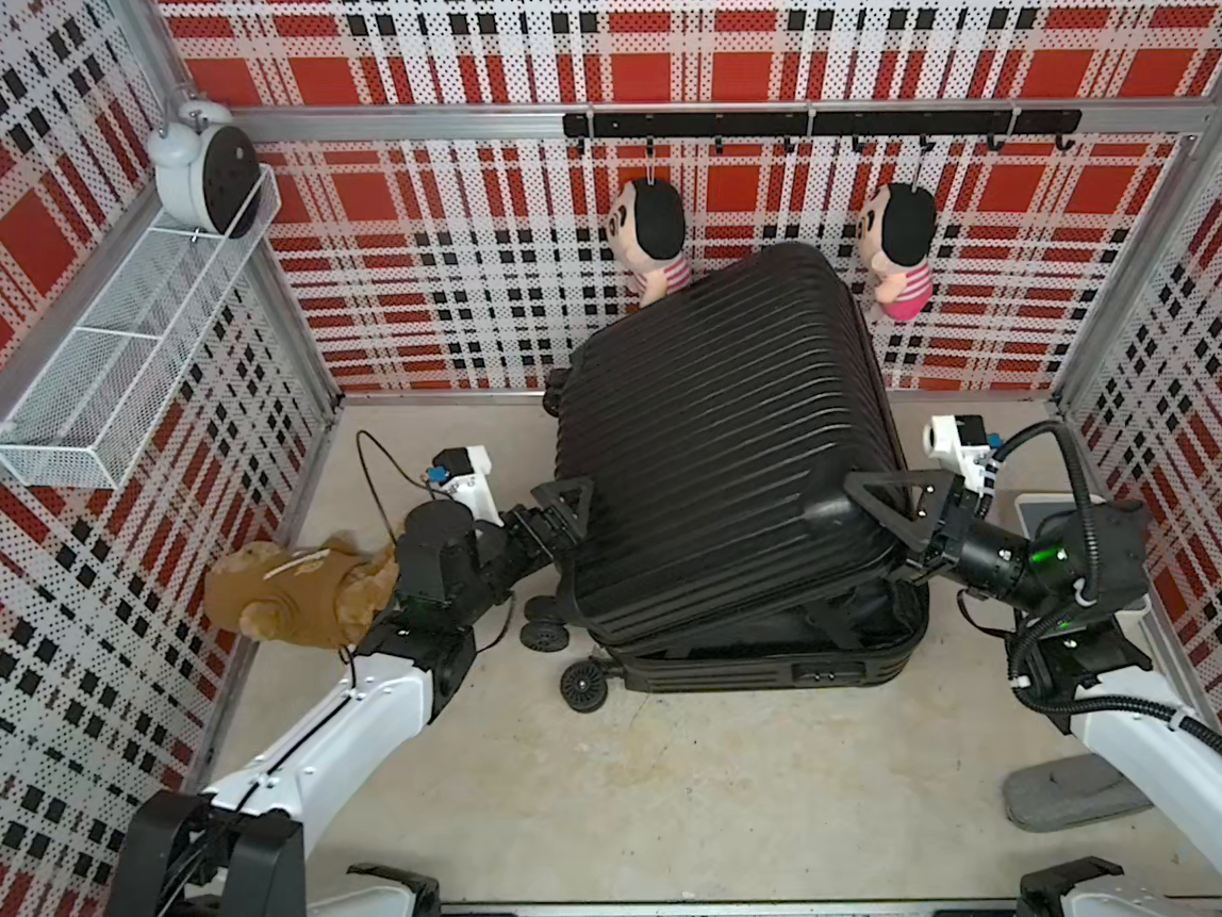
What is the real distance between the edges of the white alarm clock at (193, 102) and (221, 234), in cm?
13.2
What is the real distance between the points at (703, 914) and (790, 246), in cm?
70.4
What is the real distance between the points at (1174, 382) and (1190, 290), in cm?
11.9
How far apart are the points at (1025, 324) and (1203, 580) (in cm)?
43.6
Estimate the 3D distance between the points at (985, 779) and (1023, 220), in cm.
71.3
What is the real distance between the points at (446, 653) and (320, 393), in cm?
76.2
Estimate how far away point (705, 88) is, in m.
0.91
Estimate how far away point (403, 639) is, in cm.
64.0
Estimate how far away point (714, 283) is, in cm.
90.1
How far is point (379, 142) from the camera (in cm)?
95.5
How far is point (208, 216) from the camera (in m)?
0.82
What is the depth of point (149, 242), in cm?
79.2
